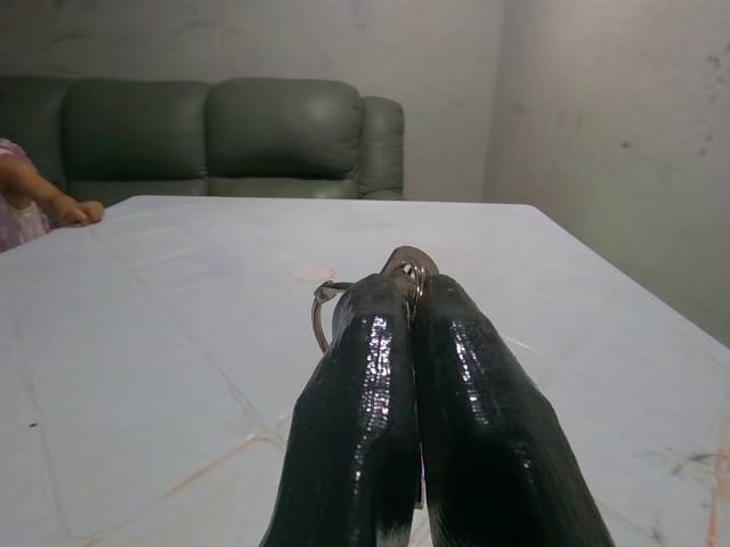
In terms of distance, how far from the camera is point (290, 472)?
0.06 meters

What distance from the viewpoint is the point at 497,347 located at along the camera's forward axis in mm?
71

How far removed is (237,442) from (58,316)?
0.26 m

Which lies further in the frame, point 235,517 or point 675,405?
point 675,405

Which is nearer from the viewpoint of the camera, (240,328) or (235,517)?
(235,517)

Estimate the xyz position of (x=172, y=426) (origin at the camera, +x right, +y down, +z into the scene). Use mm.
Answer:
(-123, 99, 292)

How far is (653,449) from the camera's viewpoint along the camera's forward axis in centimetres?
29.4

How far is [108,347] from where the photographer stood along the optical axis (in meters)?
0.38

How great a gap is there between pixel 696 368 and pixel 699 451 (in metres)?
0.12

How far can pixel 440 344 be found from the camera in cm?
7.1

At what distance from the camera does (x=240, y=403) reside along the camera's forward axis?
0.32m

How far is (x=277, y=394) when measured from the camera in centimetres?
32.8

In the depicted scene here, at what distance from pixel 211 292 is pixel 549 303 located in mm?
357

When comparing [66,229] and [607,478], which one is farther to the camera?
[66,229]

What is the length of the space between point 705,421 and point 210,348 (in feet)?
1.22

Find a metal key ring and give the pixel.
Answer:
[321,310]

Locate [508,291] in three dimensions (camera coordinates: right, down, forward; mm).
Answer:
(158, 23, 519)

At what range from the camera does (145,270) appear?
1.749 ft
